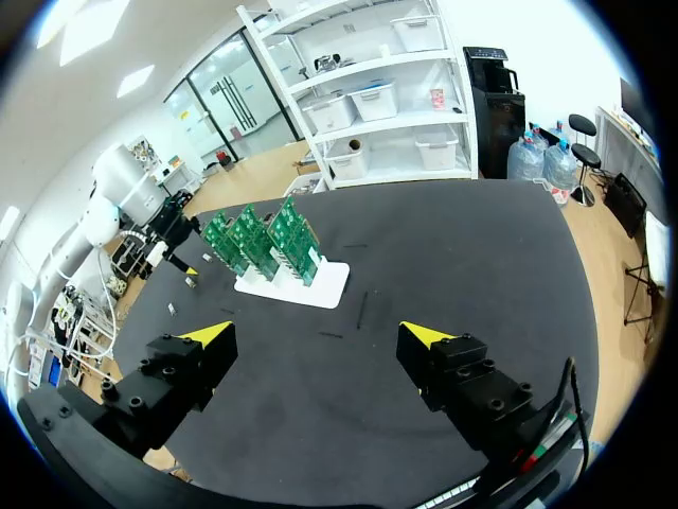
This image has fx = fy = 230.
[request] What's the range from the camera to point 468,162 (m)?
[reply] Looks like 1.276 meters.
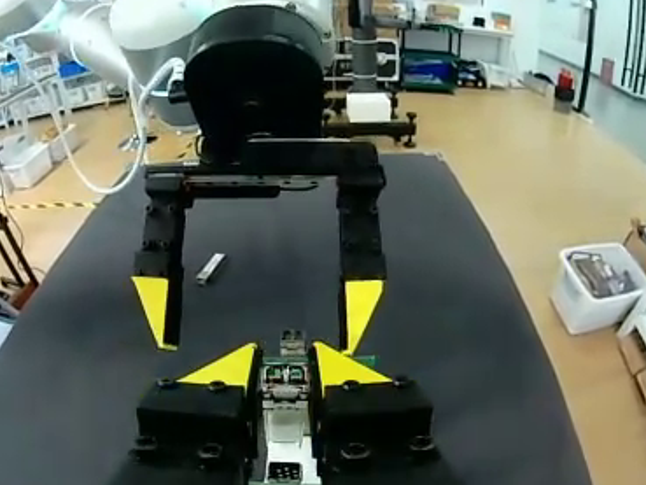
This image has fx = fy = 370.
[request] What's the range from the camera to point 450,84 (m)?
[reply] Looks like 3.534 meters.
